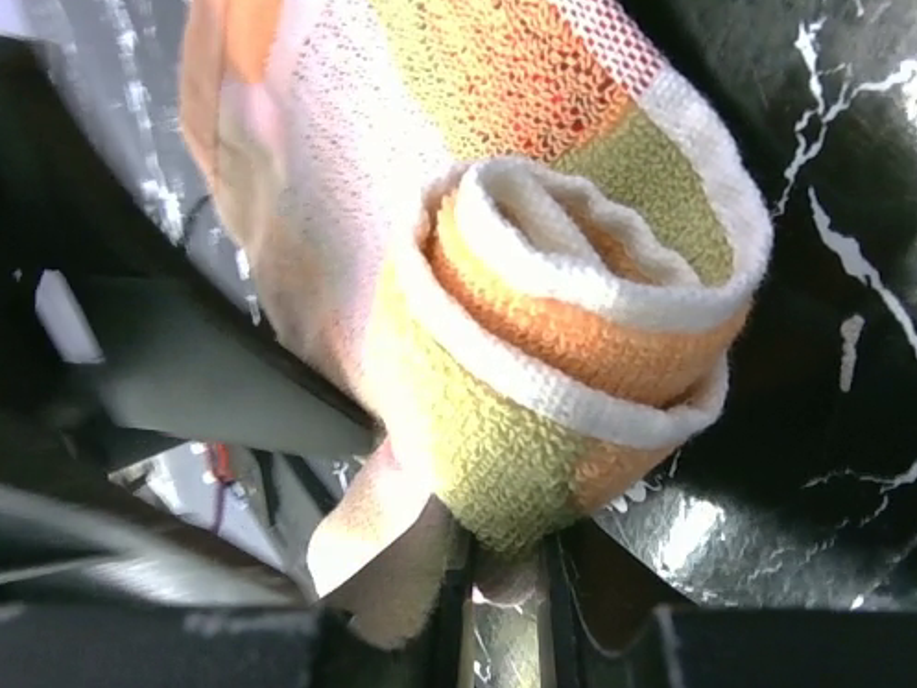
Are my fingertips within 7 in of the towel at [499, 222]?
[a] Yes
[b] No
a
